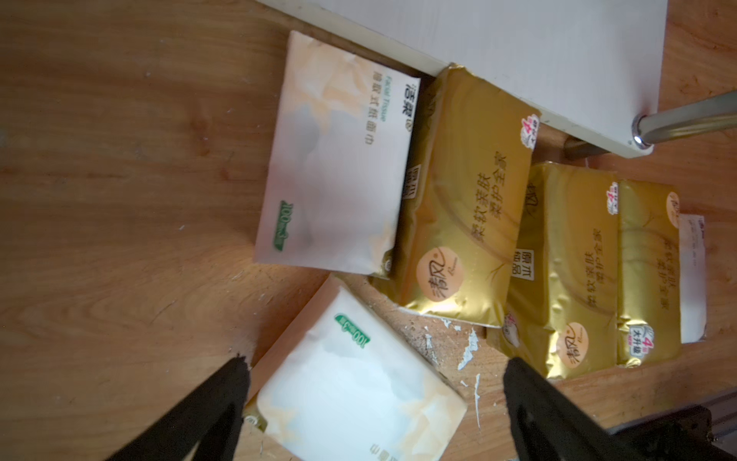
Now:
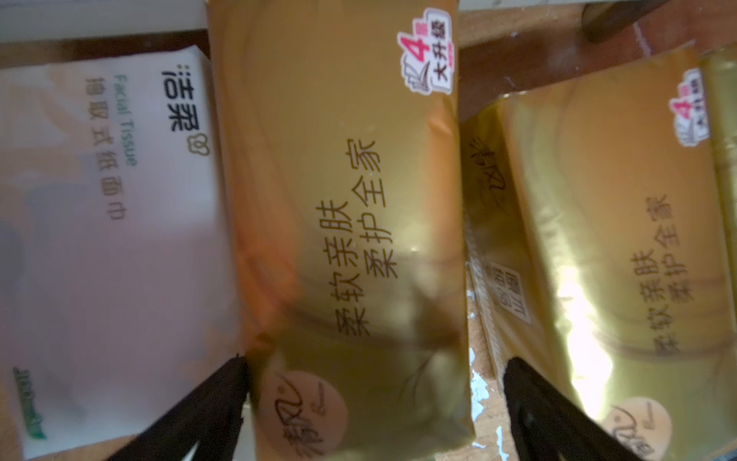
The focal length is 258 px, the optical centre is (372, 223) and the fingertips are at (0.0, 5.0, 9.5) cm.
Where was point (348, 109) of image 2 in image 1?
[499, 139]
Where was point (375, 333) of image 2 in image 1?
[485, 242]
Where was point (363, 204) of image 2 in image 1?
[495, 181]
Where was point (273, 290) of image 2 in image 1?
[446, 204]
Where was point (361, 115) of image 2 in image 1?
[503, 144]
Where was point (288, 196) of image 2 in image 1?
[466, 164]
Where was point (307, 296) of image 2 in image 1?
[462, 212]
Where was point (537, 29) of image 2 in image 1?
[543, 141]
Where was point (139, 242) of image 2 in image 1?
[373, 160]
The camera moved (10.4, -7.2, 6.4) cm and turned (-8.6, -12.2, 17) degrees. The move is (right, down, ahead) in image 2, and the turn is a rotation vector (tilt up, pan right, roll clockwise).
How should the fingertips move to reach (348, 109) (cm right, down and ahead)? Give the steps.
Same point in image 1: (499, 139)
Lens distortion: small
Without the rotation = (499, 139) rotated by (8.6, 12.2, -17) degrees = (545, 27)
Parallax in x = 545 - 348 = 197 px
Pixels from centre = 545 - 372 = 173 px
Depth = (focal length · move right - pixels from centre · move ahead) / parallax = (258 · 10.4 - 173 · 6.4) / 197 = (2683.2 - 1107.2) / 197 = 1576 / 197 = 8.0 cm
Right of the camera ≈ -0.7 cm
Down from the camera ≈ -3.3 cm
Offset = (right, down, depth) - fingertips = (-0.7, -3.3, 8.0) - (0.0, 5.0, 9.5) = (-0.7, -8.3, -1.5) cm
Between the fingers? no
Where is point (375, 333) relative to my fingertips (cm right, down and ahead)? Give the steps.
Same point in image 1: (485, 242)
Lens distortion: small
Without the rotation = (485, 242) rotated by (8.6, 12.2, -17) degrees = (554, 156)
Parallax in x = 554 - 375 = 179 px
Pixels from centre = 554 - 372 = 182 px
Depth = (focal length · move right - pixels from centre · move ahead) / parallax = (258 · 10.4 - 182 · 6.4) / 179 = (2683.2 - 1164.8) / 179 = 1518.4 / 179 = 8.5 cm
Right of the camera ≈ 0.1 cm
Down from the camera ≈ 3.4 cm
Offset = (right, down, depth) - fingertips = (0.1, 3.4, 8.5) - (0.0, 5.0, 9.5) = (0.1, -1.6, -1.0) cm
Between the fingers? no
